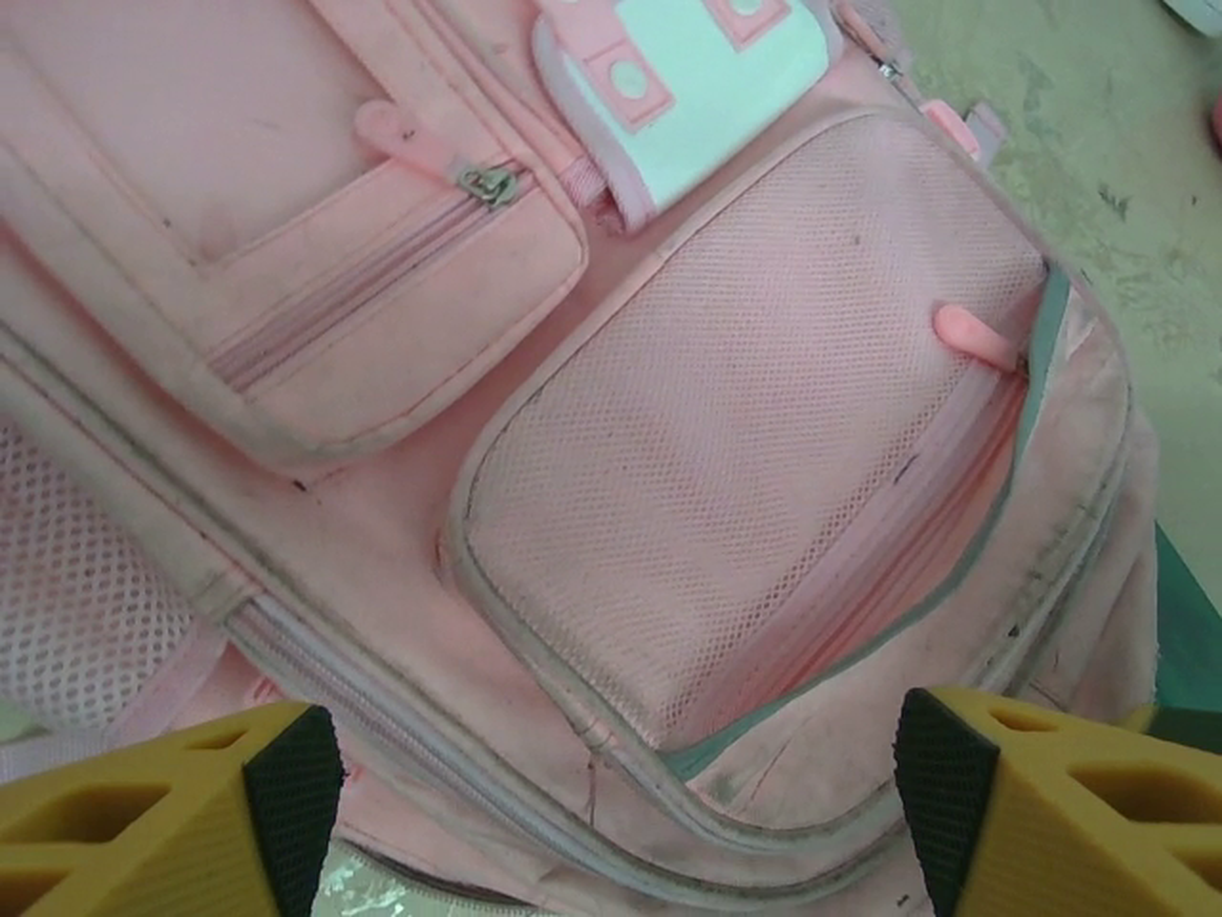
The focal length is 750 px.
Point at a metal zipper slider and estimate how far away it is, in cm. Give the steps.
Location: (384, 125)
Endpoints: (357, 111), (511, 200)
Apparent size = √((511 − 357)² + (200 − 111)²) = 178 px
Real size ≈ 4.5 cm
Depth = focal length × real size / apparent size = 750 × 4.5 / 178 = 19.0 cm
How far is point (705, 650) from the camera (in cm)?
19.9
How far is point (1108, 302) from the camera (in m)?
0.44
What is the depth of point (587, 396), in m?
0.20
